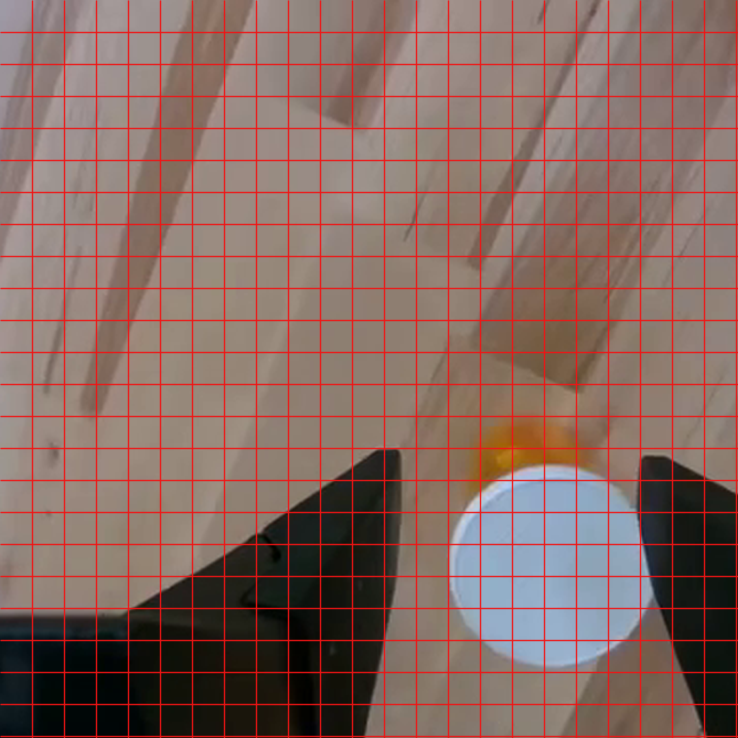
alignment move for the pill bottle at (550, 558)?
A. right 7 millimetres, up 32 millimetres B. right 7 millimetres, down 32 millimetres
B
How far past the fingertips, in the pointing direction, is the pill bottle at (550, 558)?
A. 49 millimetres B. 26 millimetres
B
